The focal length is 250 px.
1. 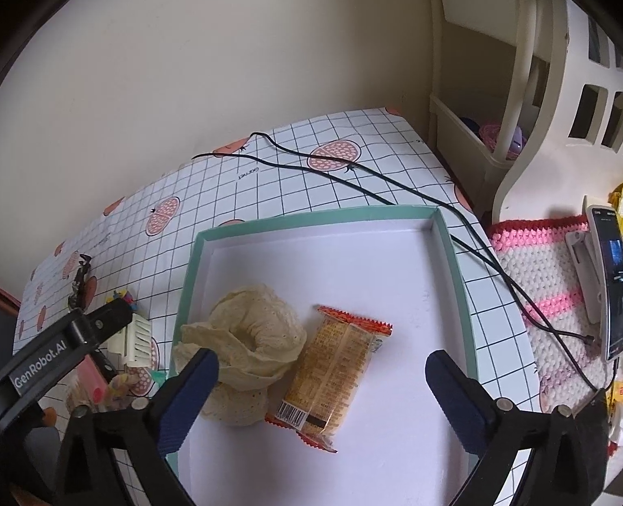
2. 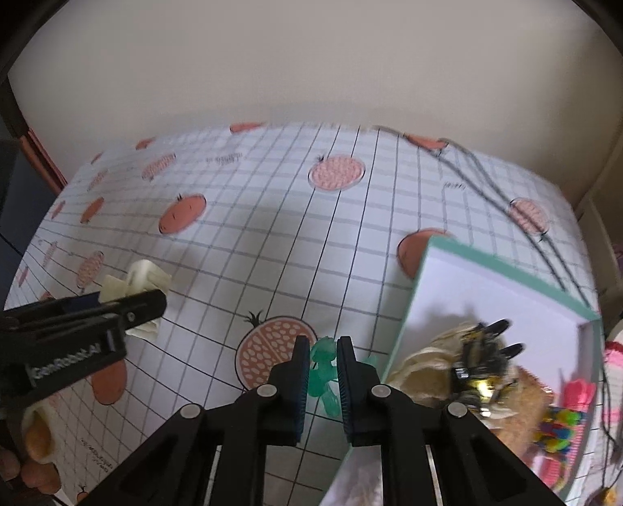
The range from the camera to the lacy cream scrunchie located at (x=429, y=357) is 133mm.
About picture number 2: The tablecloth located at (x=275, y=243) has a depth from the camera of 243mm.
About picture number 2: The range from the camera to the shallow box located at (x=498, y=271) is 179mm.
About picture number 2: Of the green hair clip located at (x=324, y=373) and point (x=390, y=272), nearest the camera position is the green hair clip located at (x=324, y=373).
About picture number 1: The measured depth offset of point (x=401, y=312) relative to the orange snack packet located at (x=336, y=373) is 38mm.
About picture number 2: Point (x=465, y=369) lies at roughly 113mm from the camera.
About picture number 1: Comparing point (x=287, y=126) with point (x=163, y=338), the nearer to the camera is point (x=163, y=338).
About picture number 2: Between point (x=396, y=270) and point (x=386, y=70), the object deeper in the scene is point (x=386, y=70).
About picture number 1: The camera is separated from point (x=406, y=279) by 198mm.
